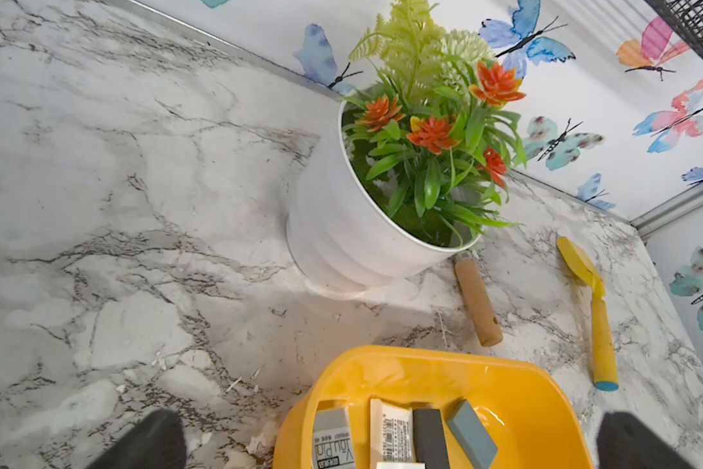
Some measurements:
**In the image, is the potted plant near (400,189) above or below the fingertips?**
Above.

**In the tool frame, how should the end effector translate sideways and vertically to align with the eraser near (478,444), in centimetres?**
7.1 centimetres to the right / 23.6 centimetres down.

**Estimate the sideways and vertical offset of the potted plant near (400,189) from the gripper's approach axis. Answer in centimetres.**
0.9 centimetres to the right / 3.8 centimetres down.

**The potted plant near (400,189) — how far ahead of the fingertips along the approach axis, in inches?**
About 7.0 inches.

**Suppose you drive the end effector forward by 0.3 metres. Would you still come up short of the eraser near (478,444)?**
No.

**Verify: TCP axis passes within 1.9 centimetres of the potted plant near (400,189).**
No.

